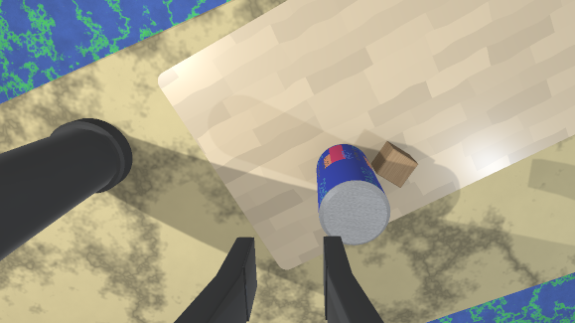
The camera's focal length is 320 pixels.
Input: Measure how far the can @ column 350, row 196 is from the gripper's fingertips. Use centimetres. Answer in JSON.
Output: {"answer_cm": 15.9}
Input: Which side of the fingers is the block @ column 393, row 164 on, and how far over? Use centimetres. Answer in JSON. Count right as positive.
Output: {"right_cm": 10.3}
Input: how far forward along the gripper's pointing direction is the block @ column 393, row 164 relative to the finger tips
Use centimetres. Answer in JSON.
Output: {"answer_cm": 23.5}
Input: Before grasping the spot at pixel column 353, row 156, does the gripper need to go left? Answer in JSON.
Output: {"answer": false}
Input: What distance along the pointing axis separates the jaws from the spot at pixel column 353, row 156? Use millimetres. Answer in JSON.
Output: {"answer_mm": 220}
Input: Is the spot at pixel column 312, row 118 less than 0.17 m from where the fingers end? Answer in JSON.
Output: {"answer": false}
